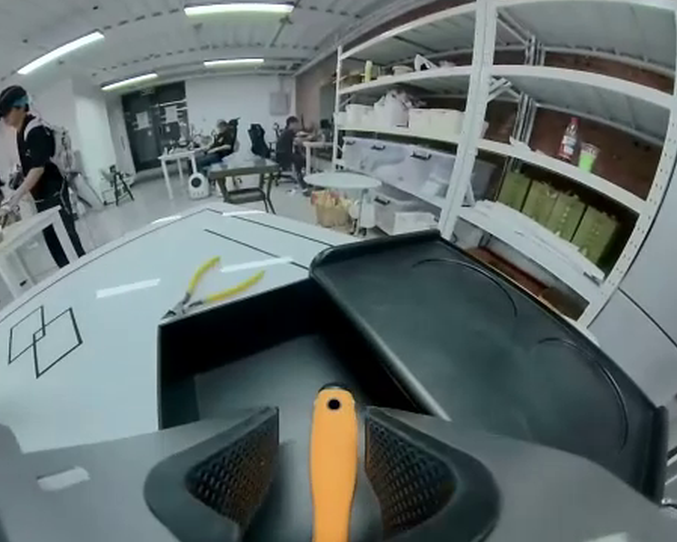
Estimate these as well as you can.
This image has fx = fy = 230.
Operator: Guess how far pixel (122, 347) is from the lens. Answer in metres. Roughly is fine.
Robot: 0.16 metres.
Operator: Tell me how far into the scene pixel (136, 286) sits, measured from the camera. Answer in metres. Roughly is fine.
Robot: 0.24 metres.
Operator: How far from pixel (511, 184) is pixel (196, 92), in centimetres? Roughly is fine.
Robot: 677 centimetres.
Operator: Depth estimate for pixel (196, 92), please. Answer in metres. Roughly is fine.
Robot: 4.34 metres.
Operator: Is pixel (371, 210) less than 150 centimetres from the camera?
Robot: No.
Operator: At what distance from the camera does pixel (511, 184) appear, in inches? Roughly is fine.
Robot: 48 inches.
